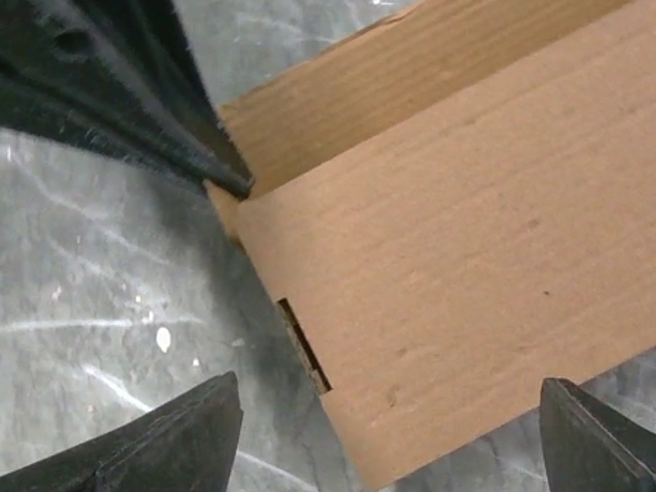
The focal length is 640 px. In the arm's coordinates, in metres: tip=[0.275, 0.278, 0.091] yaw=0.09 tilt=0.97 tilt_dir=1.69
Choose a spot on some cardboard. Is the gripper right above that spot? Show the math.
Cardboard: at (524, 204)
Where the gripper would land: (400, 391)
Offset right in the picture ≈ 0.035 m
Offset up in the picture ≈ 0.053 m
Picture right, in the arm's axes = (cos(yaw), sin(yaw)) = (cos(0.09), sin(0.09)) = (0.996, 0.090)
Picture up, in the arm's axes = (-sin(yaw), cos(yaw)) = (-0.090, 0.996)
Move = offset right · picture right + offset up · picture up = 0.035 · (0.996, 0.090) + 0.053 · (-0.090, 0.996) = (0.030, 0.056) m
New position = tip + move = (0.275, 0.278) + (0.030, 0.056) = (0.305, 0.334) m
Distance to move = √(0.030² + 0.056²) = 0.064 m
Lined up (within 0.02 m)? 0.064 ≥ 0.02, so no
